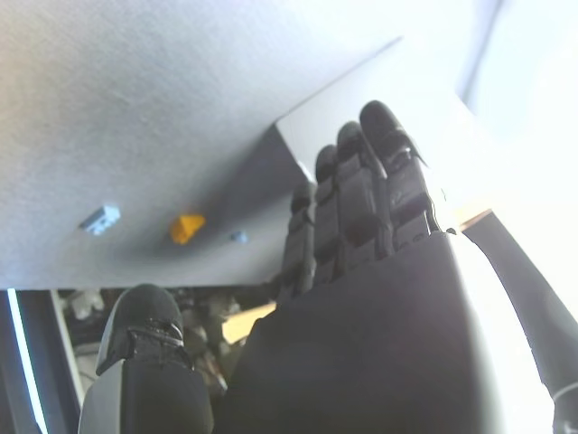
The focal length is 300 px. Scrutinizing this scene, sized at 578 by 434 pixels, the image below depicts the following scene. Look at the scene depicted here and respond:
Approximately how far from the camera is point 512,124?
38.9 centimetres

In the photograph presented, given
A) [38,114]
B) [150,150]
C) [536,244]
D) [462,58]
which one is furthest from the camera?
[536,244]

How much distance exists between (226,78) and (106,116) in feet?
0.282

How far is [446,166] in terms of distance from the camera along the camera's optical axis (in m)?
0.235

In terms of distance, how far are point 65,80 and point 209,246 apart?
332 millimetres

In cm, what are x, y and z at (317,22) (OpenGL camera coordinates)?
(0.6, 14.9, -21.2)

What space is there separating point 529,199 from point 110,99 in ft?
1.774

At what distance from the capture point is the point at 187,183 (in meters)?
0.307

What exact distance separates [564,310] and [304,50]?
585mm

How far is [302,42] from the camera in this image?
0.222 meters

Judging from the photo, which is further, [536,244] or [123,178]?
[536,244]

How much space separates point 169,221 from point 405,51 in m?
0.309

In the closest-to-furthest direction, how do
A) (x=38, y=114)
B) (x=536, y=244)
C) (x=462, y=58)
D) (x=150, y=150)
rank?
(x=38, y=114) → (x=150, y=150) → (x=462, y=58) → (x=536, y=244)

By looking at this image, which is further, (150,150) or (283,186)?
(283,186)

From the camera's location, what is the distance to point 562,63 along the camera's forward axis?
0.912ft

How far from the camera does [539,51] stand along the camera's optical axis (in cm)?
28.9

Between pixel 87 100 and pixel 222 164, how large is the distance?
0.438ft

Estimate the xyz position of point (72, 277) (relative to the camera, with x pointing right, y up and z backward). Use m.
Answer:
(-0.294, -0.057, -0.366)

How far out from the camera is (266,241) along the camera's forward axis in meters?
0.596

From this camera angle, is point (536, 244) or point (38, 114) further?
point (536, 244)

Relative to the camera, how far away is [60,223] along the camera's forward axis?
27.3 cm

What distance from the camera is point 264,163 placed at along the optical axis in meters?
0.342

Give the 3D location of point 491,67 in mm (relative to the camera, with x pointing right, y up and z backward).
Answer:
(223, 200, -359)
